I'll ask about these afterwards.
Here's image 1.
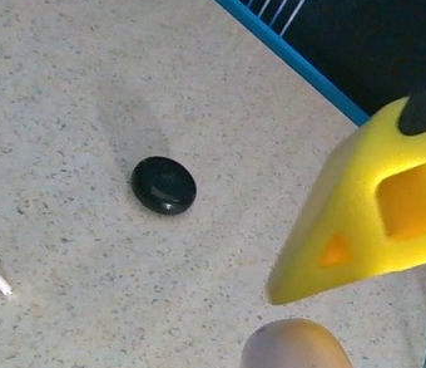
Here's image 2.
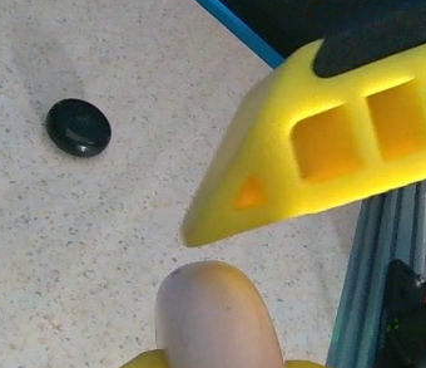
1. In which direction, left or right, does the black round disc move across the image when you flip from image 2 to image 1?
right
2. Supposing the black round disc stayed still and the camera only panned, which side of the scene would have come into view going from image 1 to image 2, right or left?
right
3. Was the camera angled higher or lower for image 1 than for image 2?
higher
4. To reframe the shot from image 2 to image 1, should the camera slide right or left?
left
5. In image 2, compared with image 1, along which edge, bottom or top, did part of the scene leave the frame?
top
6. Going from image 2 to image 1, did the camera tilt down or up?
up
